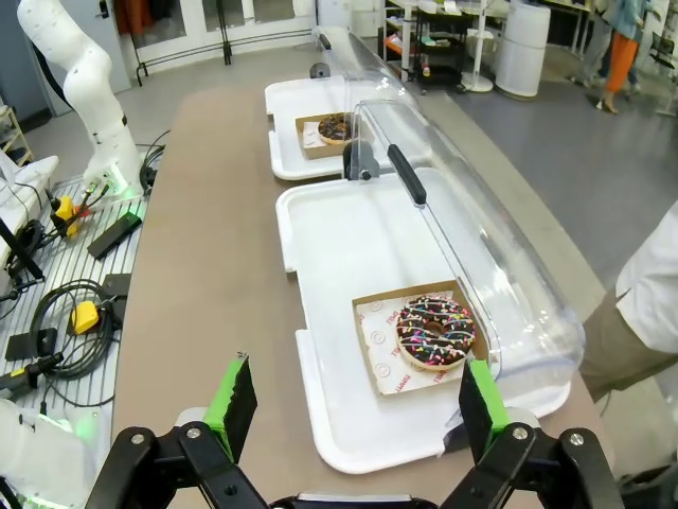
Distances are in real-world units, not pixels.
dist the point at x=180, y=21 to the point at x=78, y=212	3601 millimeters
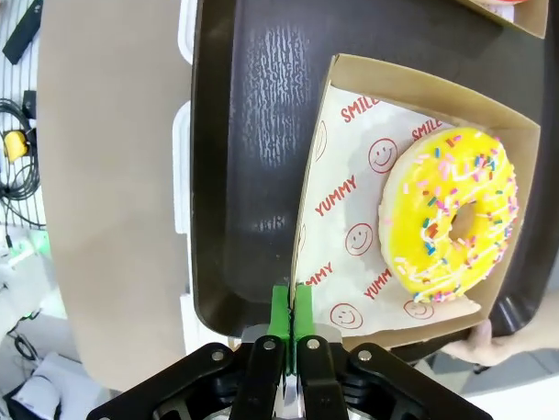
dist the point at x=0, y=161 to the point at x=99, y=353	494 millimeters
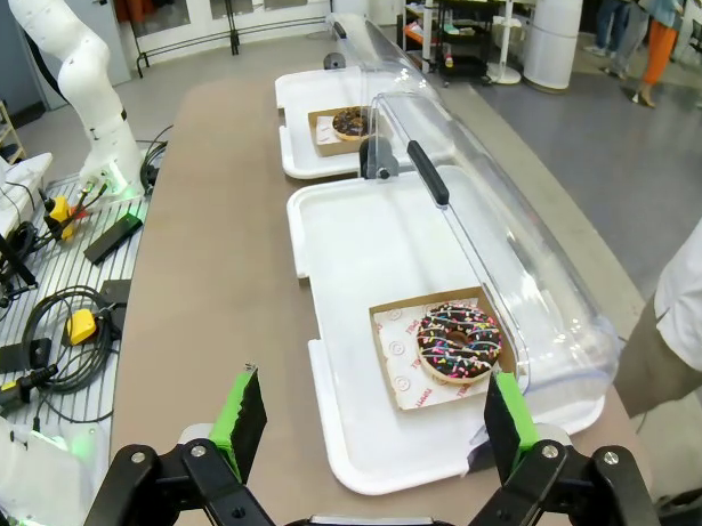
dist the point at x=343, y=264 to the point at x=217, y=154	406 millimeters
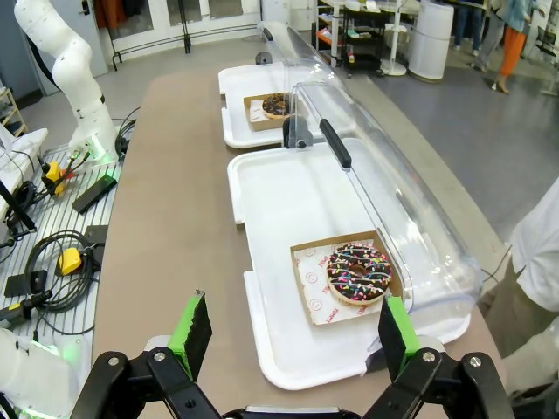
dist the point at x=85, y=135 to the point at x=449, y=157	2225 millimeters
